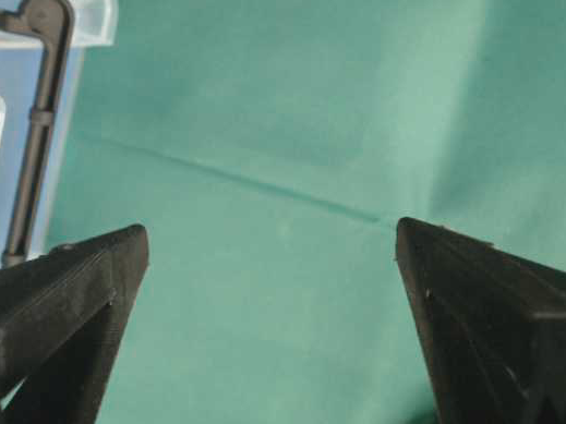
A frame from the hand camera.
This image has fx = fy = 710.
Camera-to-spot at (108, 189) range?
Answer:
roughly 39.2 centimeters
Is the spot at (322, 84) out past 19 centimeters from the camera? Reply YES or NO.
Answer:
YES
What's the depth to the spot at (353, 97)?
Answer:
roughly 37.5 centimeters
